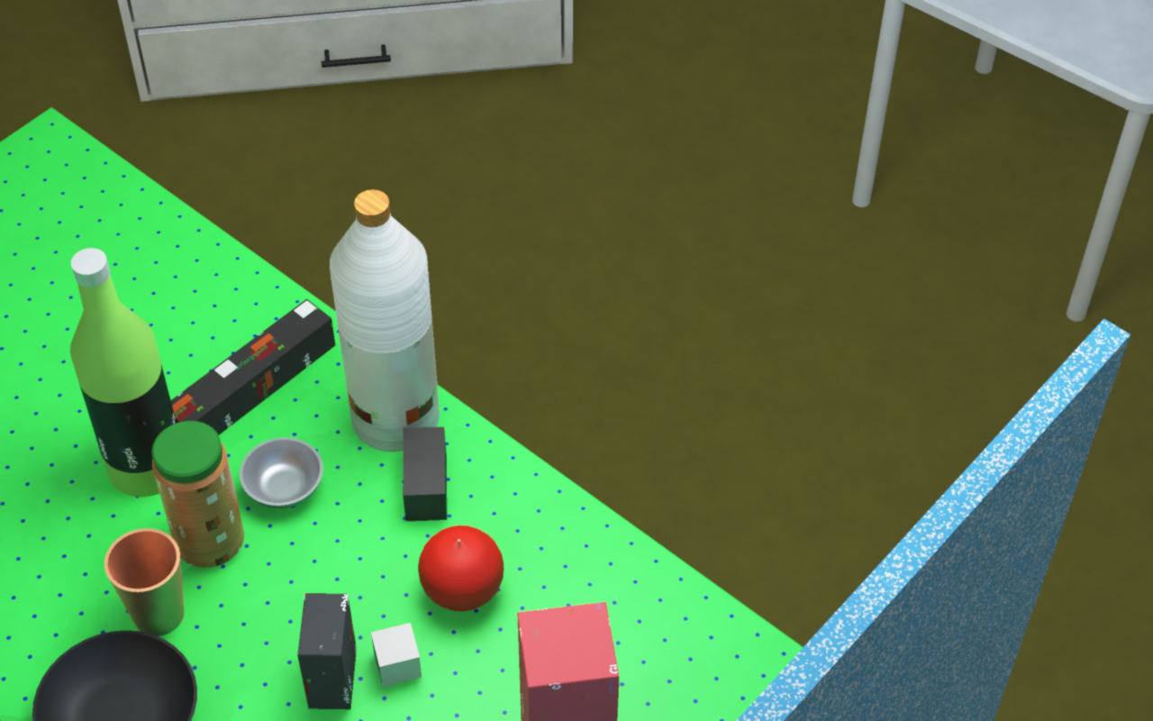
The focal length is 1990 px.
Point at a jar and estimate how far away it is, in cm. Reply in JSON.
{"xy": [197, 493], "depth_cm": 177.0}
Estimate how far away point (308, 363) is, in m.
2.02
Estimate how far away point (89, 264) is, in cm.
170.4
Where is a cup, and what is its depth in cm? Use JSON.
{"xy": [144, 570], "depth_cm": 182.1}
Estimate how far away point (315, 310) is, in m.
2.01
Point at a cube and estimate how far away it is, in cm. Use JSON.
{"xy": [396, 654], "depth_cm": 177.2}
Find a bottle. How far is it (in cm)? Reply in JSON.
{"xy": [385, 325], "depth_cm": 180.2}
